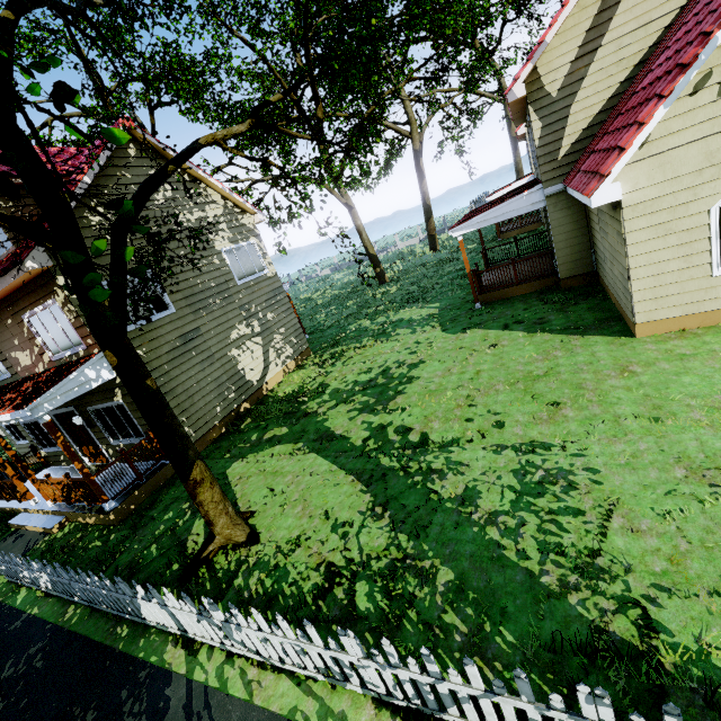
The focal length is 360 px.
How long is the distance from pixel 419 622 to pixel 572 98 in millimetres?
13389

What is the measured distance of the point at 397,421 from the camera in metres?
8.55

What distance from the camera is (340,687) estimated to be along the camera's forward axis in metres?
4.00

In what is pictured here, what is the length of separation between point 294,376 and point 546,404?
9.59 metres

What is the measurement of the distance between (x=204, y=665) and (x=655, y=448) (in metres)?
6.95

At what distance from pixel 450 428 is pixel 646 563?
12.7 feet

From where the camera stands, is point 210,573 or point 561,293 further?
point 561,293

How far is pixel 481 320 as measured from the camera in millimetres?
12711

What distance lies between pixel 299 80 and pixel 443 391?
23.4 feet

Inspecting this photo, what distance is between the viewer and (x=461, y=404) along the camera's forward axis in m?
8.20

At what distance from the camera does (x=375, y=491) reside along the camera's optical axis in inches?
258

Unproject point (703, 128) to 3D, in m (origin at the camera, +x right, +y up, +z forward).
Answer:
(5.94, 4.01, 6.24)

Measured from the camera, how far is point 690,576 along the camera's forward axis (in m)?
3.70

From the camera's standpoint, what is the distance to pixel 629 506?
456cm

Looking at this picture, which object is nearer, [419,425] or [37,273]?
[419,425]

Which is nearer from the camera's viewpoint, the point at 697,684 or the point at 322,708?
the point at 697,684

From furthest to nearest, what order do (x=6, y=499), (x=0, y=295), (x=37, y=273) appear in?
(x=6, y=499) > (x=0, y=295) > (x=37, y=273)

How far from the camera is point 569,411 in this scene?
6.62 m

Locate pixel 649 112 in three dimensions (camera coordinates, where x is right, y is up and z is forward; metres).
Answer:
(5.01, 4.31, 6.25)

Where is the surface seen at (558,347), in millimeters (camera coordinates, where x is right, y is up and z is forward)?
(4910, 322, 8953)

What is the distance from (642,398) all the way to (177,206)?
44.6 feet

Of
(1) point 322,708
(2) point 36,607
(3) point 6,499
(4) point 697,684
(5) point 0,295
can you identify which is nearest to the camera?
(4) point 697,684

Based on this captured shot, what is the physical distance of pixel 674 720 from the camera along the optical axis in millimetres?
2270
